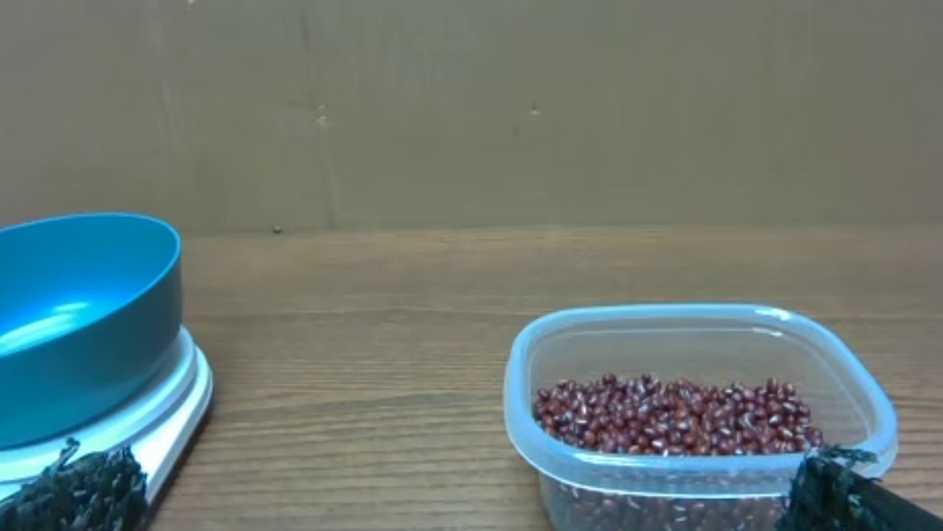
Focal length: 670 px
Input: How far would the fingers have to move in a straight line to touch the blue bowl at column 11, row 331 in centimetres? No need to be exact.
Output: 43 cm
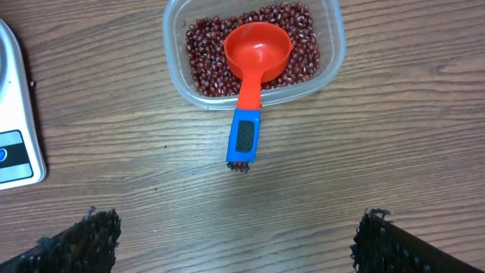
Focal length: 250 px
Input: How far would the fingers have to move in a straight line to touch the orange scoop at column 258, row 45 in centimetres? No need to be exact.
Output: 21 cm
